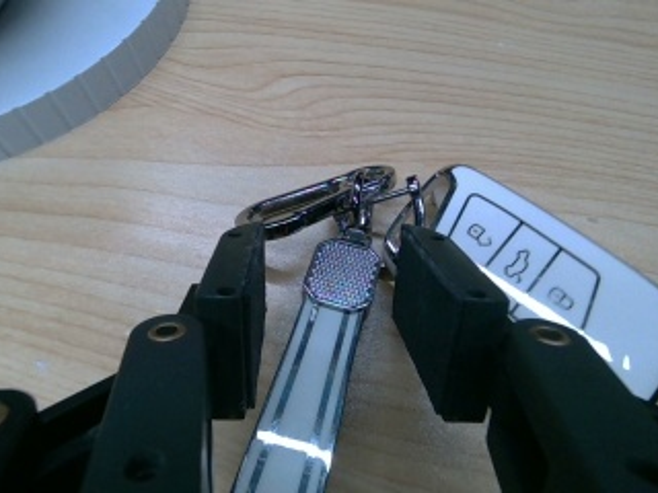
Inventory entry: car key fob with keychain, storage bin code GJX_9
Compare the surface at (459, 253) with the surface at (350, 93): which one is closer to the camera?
surface at (459, 253)
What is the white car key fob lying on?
A light wood-grain surface
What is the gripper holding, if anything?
Nothing, its jaws are open
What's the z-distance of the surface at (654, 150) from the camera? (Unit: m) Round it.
0.14
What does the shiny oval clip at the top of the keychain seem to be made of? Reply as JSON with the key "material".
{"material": "metal"}
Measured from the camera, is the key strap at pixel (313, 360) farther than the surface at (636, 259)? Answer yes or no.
no
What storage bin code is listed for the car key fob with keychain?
GJX_9
